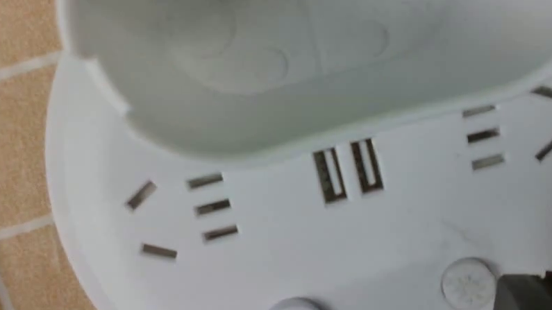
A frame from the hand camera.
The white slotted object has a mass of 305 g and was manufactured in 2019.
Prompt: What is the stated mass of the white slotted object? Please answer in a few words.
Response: 305 g

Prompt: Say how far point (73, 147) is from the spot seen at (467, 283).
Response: 9.8 cm

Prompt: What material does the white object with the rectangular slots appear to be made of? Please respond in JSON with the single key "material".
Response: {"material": "plastic"}

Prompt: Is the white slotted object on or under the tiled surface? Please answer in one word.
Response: On

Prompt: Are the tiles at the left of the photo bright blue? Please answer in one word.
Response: No

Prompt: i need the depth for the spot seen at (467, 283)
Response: 15.1 cm

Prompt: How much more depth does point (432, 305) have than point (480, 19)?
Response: 3.1 cm

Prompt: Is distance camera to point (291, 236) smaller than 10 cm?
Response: No

